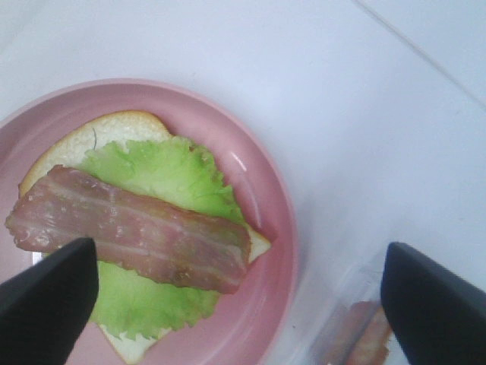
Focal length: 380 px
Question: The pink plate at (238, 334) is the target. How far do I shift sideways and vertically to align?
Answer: Jog 0.001 meters left and 0.114 meters down.

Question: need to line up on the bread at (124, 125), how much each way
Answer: 0.070 meters left and 0.014 meters up to line up with the bread at (124, 125).

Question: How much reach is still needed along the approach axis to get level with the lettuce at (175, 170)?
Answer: The lettuce at (175, 170) is 0.115 meters ahead.

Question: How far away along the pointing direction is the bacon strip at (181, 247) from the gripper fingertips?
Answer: 0.089 meters in the pointing direction.

